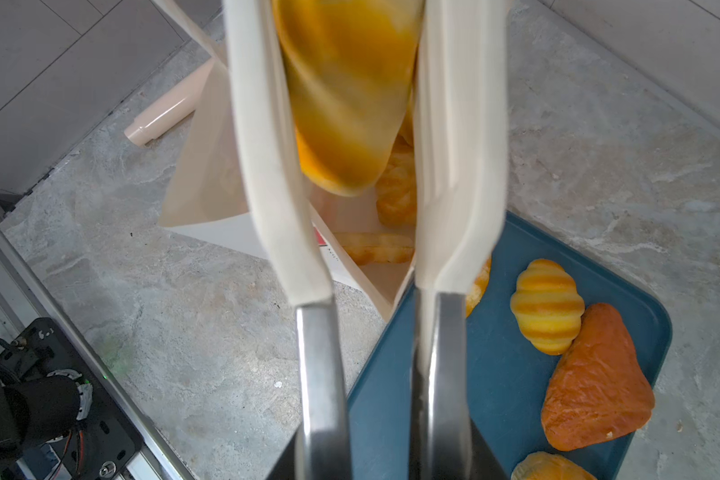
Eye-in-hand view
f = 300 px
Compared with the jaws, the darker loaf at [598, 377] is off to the right.
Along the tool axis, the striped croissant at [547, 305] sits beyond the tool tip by 17.8 centimetres.
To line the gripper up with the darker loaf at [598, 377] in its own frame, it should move 21.6 centimetres to the right and 16.1 centimetres down.
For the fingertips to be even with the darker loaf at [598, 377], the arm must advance 14.0 centimetres.
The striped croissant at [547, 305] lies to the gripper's right.
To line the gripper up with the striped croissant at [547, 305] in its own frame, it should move 17.1 centimetres to the right and 11.0 centimetres down.
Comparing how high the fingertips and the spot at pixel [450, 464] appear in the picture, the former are higher.
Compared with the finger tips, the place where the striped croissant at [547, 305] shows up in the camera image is higher.
